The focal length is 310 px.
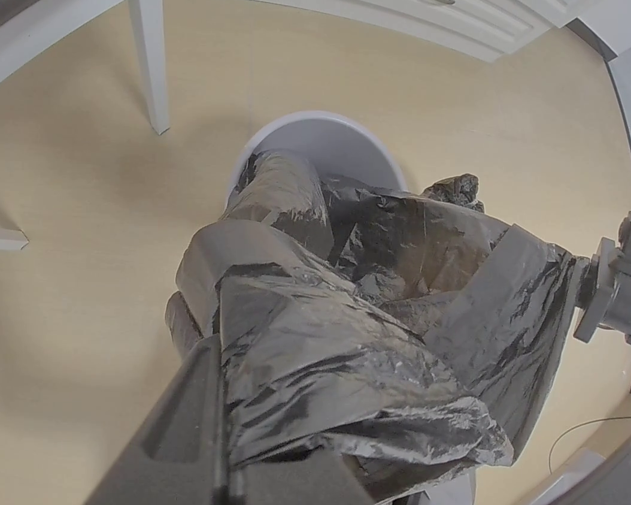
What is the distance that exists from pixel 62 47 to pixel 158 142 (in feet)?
1.00

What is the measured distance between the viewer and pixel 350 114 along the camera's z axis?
2.118ft

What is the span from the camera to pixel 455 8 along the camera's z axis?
606 millimetres

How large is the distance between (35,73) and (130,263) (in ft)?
1.42

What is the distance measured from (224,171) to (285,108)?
188 millimetres

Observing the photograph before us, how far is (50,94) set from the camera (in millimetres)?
385

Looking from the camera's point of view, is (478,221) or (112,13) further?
(112,13)

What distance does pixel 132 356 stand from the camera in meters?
0.47

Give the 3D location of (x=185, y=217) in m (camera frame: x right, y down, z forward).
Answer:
(-0.224, -0.056, 0.505)

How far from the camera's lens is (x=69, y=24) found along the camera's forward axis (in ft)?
0.45

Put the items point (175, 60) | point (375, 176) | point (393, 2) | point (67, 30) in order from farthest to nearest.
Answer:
point (393, 2) > point (175, 60) > point (375, 176) > point (67, 30)

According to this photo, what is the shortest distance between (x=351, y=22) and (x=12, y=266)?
0.93 metres

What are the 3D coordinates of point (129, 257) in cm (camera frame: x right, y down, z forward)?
(-31.0, 2.0, 46.7)

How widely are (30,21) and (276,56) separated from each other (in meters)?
0.55

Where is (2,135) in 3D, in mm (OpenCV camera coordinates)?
(-565, -192, 349)

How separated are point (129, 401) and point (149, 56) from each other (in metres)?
0.55

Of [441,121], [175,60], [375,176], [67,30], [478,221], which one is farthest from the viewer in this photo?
[441,121]

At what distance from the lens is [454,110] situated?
30.92 inches

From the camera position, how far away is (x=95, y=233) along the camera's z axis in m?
0.44

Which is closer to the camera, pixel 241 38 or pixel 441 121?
pixel 241 38

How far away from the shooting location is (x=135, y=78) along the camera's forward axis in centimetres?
45.7

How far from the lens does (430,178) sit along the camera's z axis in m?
0.73

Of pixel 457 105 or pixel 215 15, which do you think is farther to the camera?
pixel 457 105
